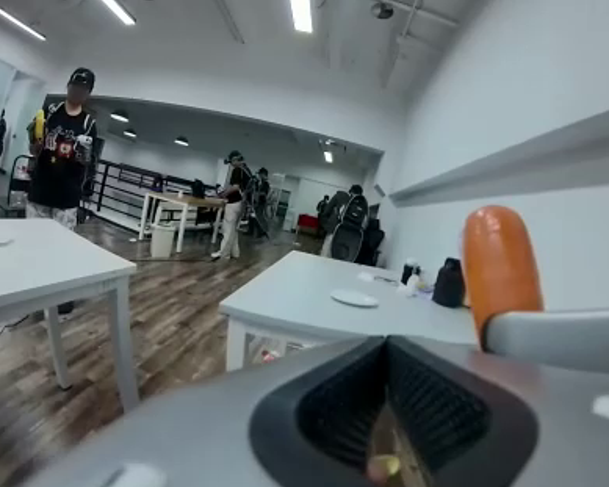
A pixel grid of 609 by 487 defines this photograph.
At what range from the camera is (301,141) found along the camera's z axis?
5277mm

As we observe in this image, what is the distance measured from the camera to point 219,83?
319.4cm

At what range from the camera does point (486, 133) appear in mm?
874

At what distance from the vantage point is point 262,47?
3064 mm

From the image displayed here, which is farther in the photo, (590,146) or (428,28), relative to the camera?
(428,28)

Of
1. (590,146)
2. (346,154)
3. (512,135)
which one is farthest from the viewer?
(346,154)

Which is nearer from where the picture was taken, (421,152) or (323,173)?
(421,152)

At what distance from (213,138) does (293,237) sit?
295.7cm

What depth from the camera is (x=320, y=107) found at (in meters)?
3.069

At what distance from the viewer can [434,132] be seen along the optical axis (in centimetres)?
163.2

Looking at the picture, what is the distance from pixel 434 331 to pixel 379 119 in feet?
10.450

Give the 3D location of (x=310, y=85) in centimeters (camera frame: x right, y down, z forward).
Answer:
(-2.3, -228.2, 305.7)

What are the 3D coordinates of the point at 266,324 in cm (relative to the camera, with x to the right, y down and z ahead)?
(-10.4, 21.5, 64.0)

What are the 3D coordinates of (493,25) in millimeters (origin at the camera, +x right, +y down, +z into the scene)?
(1074, -1379, 785)

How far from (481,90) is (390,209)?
2181mm

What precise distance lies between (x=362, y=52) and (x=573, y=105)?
2.925 meters

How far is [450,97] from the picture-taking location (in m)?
1.386

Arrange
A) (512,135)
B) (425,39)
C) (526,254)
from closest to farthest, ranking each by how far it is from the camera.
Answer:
1. (526,254)
2. (512,135)
3. (425,39)

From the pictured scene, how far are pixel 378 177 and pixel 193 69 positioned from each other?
336.8 centimetres

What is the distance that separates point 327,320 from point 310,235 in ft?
16.013

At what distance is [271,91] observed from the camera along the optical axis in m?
3.128

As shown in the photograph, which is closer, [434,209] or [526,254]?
[526,254]

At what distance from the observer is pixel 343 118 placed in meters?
3.039
